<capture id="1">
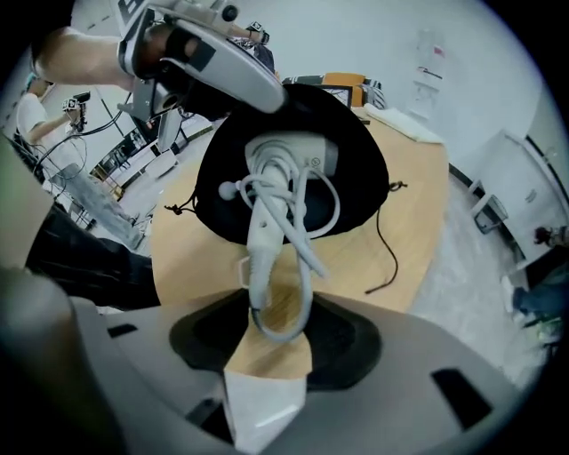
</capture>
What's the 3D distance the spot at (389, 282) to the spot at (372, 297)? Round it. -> Approximately 2 centimeters.
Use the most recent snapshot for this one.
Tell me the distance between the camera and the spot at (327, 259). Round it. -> The spot at (327, 259) sits about 12 centimeters away.
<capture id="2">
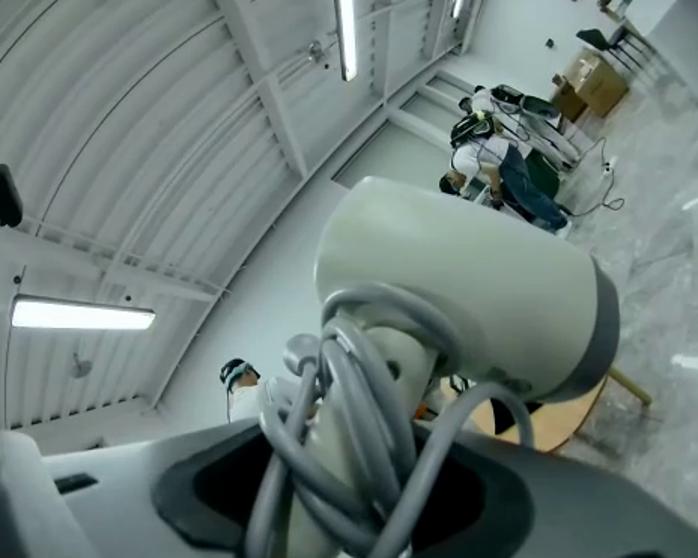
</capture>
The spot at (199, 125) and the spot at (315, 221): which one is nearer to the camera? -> The spot at (199, 125) is nearer the lens.
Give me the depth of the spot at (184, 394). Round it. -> 223 centimeters.
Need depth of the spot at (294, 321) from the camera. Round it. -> Its depth is about 240 centimeters.
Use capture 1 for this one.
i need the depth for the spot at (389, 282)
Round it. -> Estimated at 10 centimeters.
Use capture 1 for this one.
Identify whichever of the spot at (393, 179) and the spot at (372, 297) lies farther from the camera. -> The spot at (393, 179) is more distant.
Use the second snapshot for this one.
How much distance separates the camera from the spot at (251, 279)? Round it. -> Around 253 centimeters.
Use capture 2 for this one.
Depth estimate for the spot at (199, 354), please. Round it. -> I'd estimate 234 centimeters.
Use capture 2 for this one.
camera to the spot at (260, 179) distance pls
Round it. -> It's roughly 227 centimeters from the lens.
